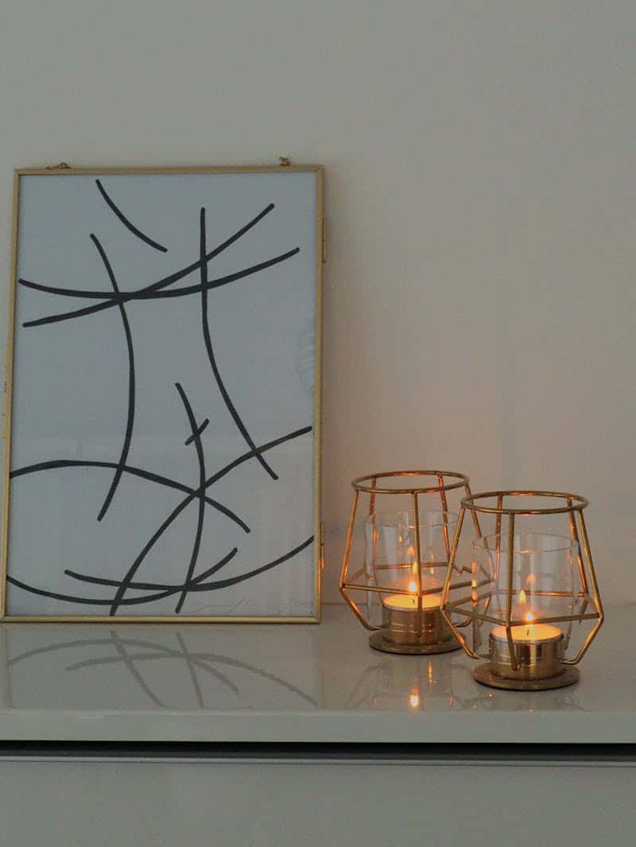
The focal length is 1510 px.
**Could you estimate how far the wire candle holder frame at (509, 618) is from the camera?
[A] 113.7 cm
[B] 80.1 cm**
[B] 80.1 cm

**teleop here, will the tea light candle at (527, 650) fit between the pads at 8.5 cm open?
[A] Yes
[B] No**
[A] Yes

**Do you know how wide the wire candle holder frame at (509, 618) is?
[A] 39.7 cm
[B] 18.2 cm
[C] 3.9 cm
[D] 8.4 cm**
[D] 8.4 cm

